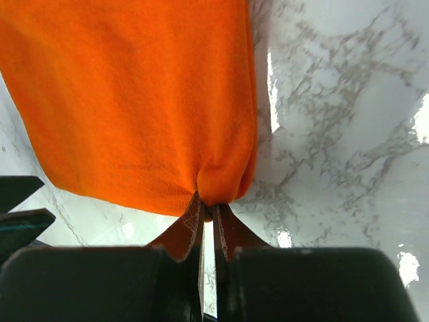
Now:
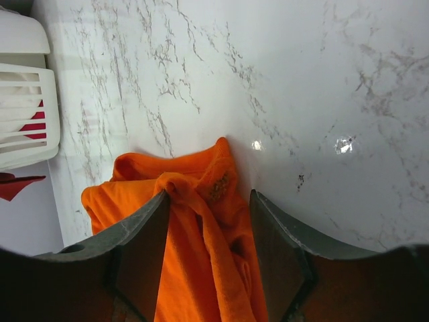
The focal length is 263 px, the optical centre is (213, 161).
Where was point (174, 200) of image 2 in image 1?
moved
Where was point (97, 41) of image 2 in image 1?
out of view
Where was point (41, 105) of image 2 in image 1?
out of view
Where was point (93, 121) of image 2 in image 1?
out of view
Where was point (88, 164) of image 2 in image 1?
out of view
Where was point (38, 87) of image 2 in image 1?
out of view
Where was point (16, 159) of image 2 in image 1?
out of view
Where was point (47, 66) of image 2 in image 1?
out of view
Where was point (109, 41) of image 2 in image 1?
out of view
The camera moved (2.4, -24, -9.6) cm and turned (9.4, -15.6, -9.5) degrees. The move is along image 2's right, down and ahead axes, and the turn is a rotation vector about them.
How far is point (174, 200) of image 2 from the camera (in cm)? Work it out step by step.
Match in image 1: it moved, so can't triangulate
Depth by eye ≈ 15.7 cm
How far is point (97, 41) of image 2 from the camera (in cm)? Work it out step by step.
Match in image 1: out of view, so can't triangulate
Depth by eye ≈ 29.9 cm
